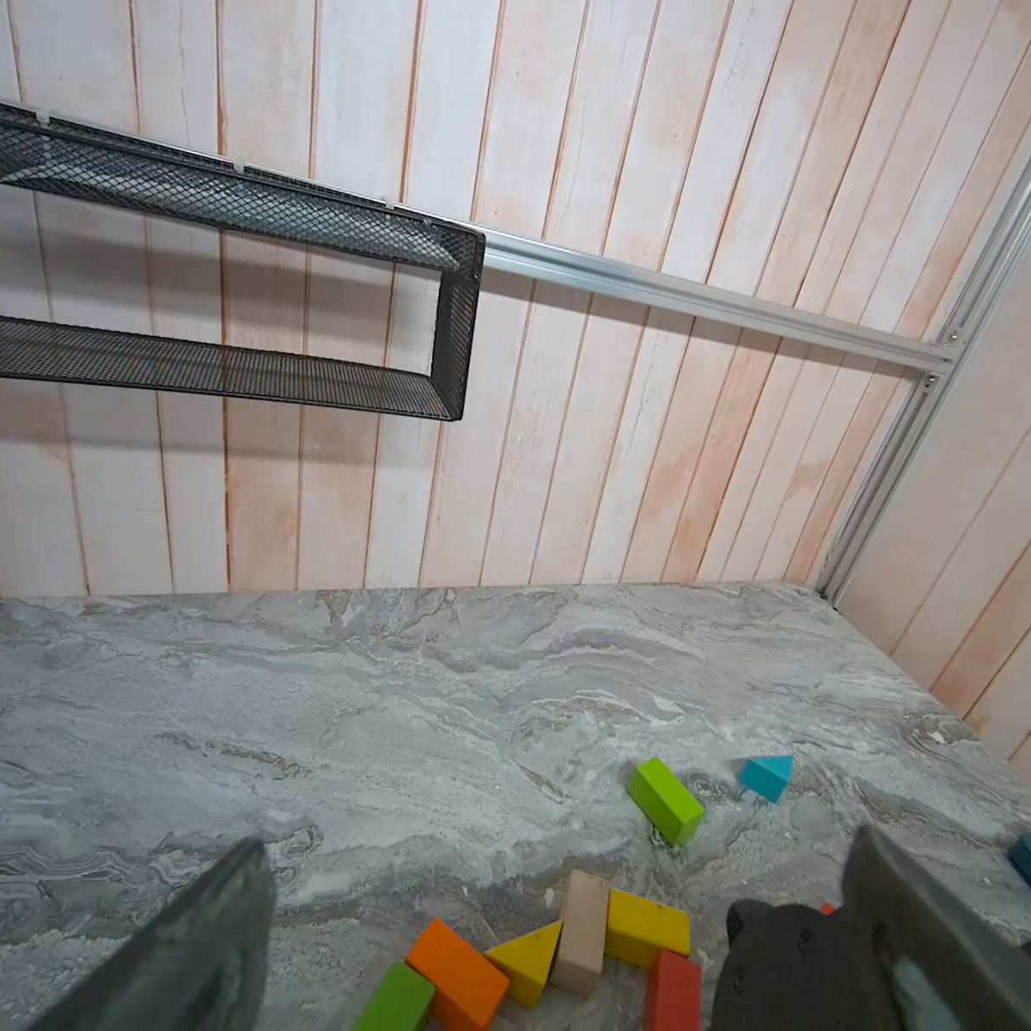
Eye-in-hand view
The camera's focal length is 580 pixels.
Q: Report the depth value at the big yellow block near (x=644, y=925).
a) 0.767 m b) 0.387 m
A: b)
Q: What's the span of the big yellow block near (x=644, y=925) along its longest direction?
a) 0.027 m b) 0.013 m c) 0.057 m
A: c)
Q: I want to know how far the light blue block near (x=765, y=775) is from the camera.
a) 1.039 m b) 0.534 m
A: b)
